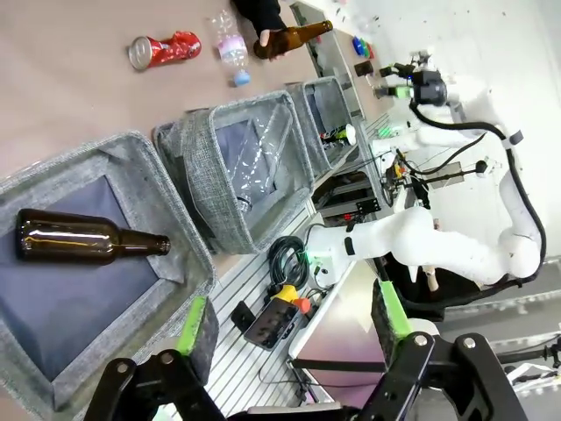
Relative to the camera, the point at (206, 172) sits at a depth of 0.405 metres.
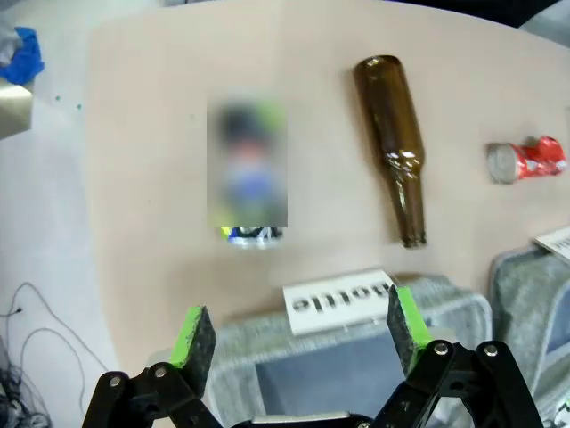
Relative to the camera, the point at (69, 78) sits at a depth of 0.837 metres.
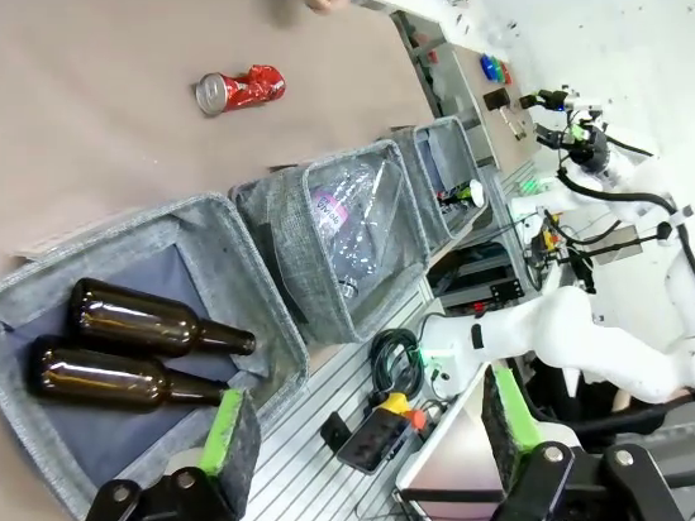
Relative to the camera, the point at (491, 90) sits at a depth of 2.034 metres.
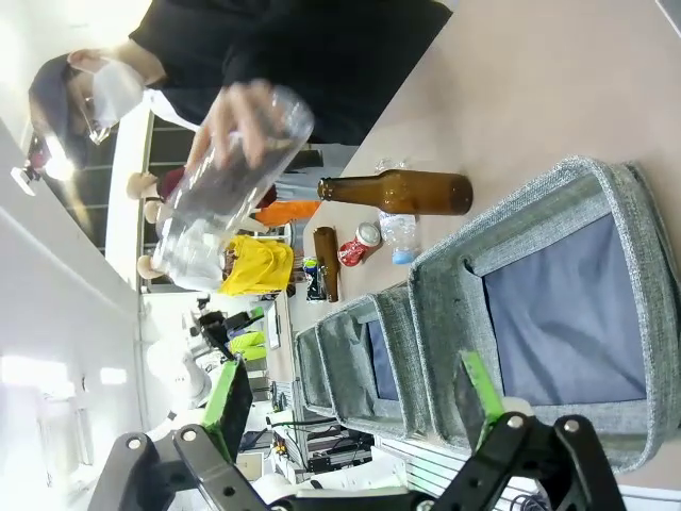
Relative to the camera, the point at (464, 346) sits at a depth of 0.452 metres.
